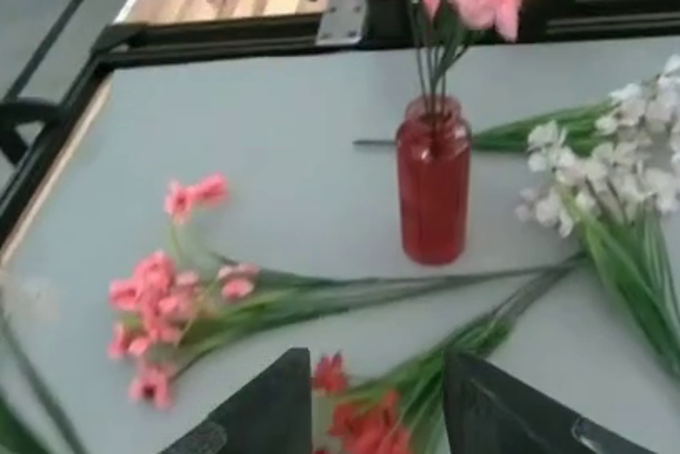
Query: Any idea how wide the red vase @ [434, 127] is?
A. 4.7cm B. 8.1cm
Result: A
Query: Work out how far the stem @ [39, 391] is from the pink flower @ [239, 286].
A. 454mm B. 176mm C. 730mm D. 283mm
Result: B
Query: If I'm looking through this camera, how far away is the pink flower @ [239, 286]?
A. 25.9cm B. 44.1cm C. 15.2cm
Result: B
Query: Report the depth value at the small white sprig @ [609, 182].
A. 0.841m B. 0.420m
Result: B
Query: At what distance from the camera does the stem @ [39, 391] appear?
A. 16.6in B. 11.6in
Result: A
